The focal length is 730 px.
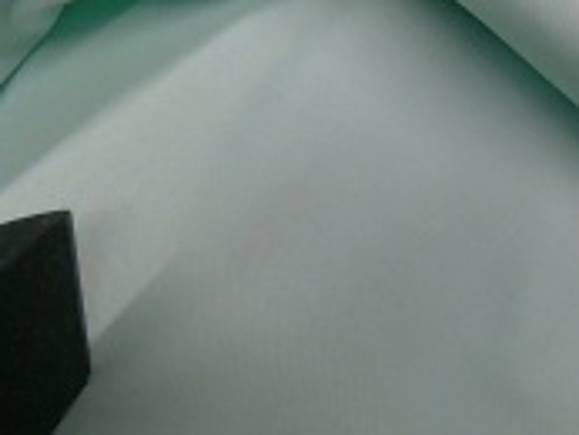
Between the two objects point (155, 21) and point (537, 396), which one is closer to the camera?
point (537, 396)

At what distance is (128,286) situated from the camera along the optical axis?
0.10 m

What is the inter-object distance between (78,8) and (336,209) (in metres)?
0.06

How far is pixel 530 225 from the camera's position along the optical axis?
0.10 meters

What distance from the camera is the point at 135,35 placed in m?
0.12

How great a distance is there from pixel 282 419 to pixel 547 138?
0.181 ft

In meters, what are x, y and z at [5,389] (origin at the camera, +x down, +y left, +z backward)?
(0.016, 0.026, -0.070)

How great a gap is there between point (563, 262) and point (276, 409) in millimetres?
43

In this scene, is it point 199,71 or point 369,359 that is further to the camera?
point 199,71

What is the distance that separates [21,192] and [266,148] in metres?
0.04

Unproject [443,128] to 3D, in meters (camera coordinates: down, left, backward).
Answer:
(-0.013, -0.023, -0.107)

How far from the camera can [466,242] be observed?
0.10 metres

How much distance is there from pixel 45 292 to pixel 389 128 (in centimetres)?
5.5

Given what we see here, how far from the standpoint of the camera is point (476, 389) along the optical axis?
9.0 centimetres

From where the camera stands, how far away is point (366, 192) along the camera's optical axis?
10.5cm

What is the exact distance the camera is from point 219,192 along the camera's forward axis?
0.11 metres

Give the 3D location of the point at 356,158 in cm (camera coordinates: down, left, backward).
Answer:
(-0.9, -1.0, -10.7)

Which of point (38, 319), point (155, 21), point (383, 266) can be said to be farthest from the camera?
point (155, 21)

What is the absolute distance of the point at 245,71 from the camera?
0.379ft

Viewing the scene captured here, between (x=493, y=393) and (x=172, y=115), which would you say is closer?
(x=493, y=393)

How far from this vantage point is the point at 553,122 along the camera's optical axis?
0.347ft

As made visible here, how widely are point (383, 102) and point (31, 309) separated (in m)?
0.06

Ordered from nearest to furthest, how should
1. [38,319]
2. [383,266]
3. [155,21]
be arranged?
1. [38,319]
2. [383,266]
3. [155,21]
